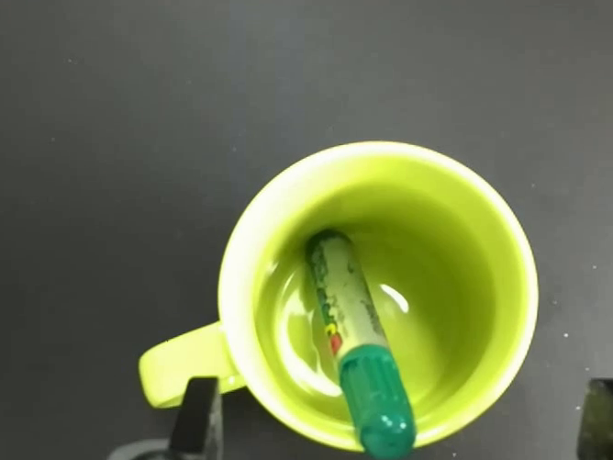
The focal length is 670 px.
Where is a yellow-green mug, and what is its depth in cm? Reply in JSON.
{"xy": [428, 221], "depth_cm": 21.8}
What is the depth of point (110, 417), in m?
0.286
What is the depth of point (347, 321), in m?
0.203
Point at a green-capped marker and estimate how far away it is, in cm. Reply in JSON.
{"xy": [371, 379], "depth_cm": 17.7}
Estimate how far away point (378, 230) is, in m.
0.252
